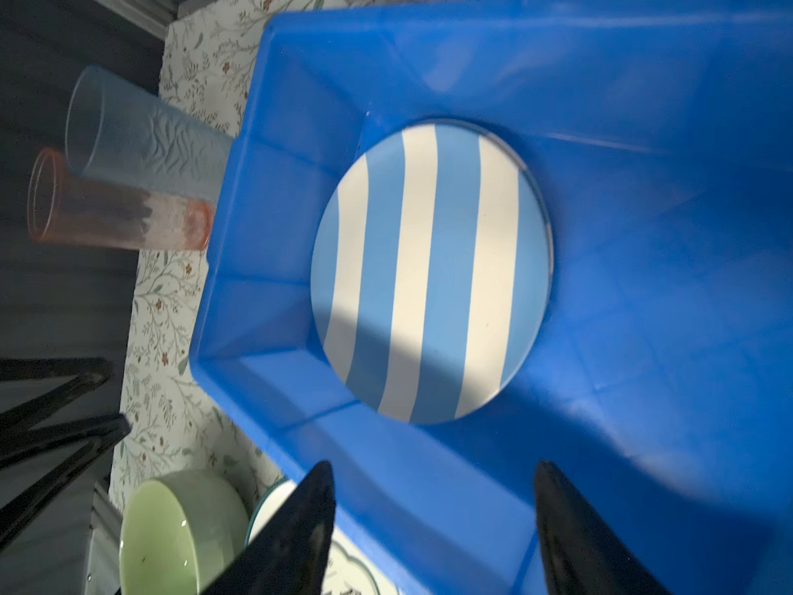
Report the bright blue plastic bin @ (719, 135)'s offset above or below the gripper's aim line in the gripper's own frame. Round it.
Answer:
You need 8 cm up.
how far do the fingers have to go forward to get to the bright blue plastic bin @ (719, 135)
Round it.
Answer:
Roughly 11 cm.
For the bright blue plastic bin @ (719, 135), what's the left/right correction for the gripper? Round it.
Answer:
Just about 14 cm right.
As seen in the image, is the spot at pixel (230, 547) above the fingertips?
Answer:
No.
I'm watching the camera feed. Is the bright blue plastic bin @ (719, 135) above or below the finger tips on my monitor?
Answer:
The bright blue plastic bin @ (719, 135) appears above the finger tips in the picture.
